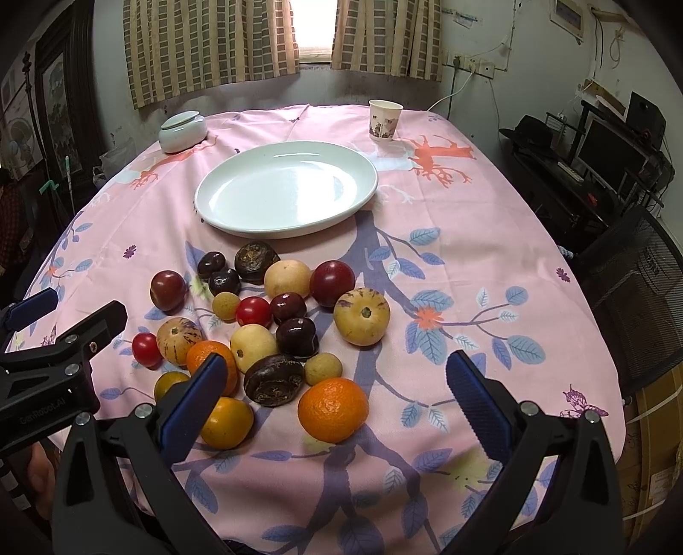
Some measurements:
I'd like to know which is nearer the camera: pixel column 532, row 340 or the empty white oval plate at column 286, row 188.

pixel column 532, row 340

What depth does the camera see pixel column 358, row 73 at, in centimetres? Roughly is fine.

93 centimetres

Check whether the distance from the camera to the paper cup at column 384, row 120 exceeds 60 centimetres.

nope

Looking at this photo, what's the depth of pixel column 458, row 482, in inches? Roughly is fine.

5 inches

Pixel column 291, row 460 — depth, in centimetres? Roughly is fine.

14 centimetres

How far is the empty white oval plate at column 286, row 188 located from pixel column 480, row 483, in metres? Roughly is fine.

0.40 metres

